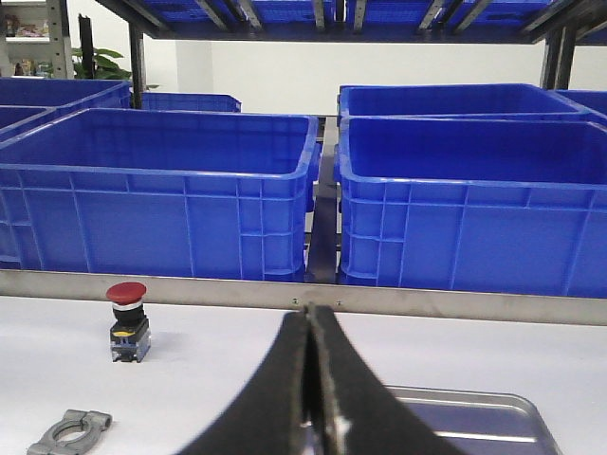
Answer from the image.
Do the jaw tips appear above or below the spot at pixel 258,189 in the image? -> below
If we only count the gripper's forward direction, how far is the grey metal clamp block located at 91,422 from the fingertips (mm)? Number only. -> 204
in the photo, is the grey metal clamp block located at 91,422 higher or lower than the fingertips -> lower
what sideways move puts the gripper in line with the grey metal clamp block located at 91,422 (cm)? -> 17.6 to the left
